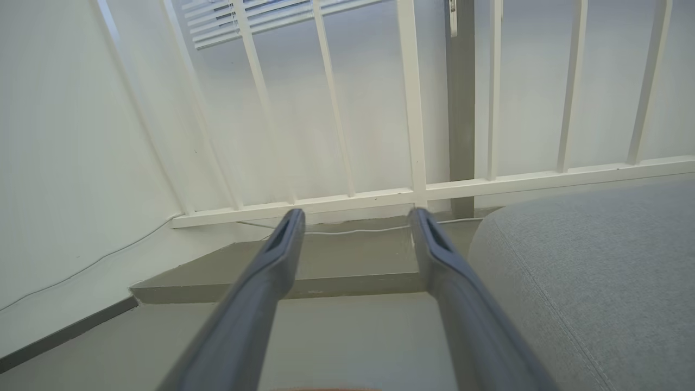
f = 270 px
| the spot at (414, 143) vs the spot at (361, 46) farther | the spot at (361, 46) |
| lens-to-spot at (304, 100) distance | 96.6 centimeters |
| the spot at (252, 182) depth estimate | 112.4 centimeters |
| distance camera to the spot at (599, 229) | 34.8 centimeters |
